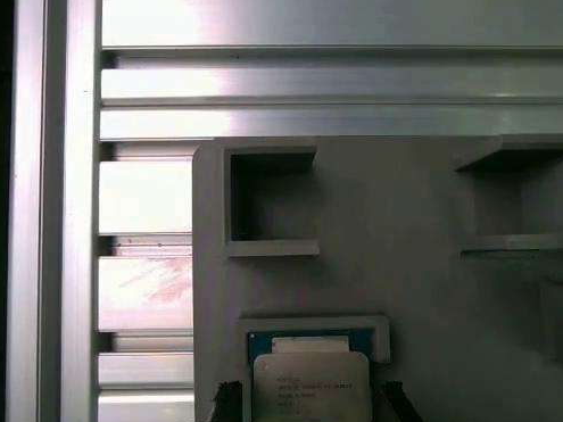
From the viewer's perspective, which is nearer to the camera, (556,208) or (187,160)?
(556,208)

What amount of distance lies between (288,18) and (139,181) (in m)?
0.095

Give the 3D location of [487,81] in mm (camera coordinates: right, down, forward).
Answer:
(90, -56, 196)

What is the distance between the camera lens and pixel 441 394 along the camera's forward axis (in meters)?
0.178

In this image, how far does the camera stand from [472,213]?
18.4cm

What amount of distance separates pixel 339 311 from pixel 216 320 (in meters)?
0.049

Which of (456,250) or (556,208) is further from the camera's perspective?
(456,250)

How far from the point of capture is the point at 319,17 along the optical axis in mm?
196

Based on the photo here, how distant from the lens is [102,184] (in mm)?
190

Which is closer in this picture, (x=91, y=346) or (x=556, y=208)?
(x=556, y=208)

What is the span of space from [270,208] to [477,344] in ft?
0.328

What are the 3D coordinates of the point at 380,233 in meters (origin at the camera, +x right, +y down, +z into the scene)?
(0.040, 0.009, 0.183)

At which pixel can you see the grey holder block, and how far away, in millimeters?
(431, 283), 182 millimeters

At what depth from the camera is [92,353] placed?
0.603 feet

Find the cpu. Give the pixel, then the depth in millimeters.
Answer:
(312, 414), 161 millimeters

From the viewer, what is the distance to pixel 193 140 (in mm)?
193

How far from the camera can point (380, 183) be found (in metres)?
0.185

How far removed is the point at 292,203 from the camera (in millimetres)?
184

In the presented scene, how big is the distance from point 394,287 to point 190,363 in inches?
3.50
